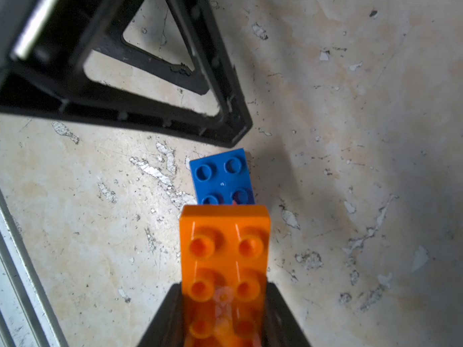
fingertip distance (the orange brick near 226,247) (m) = 0.03
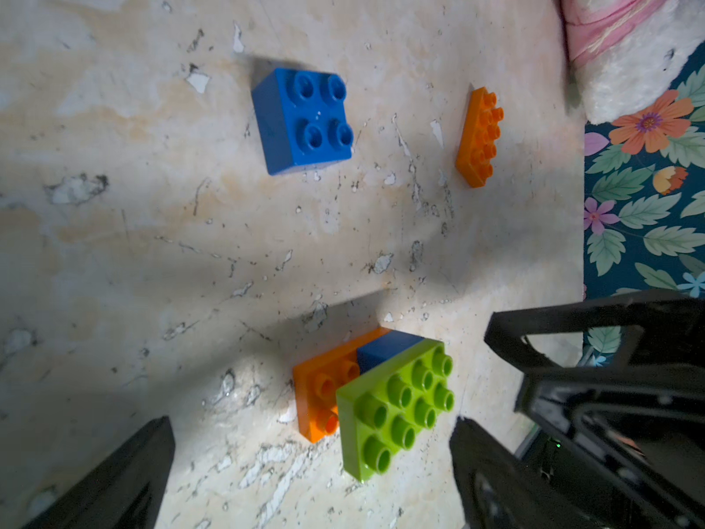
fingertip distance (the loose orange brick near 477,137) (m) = 0.22
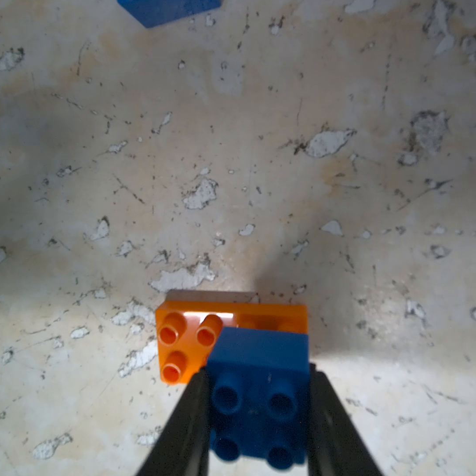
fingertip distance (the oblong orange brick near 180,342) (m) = 0.04
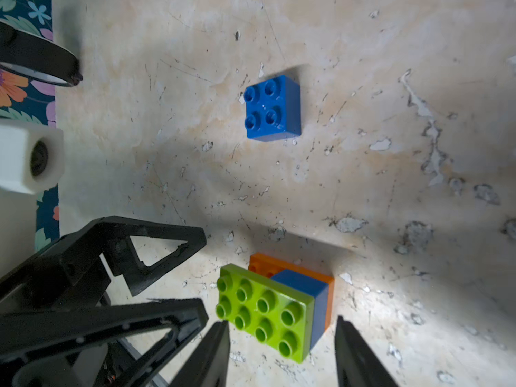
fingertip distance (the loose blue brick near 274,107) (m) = 0.11
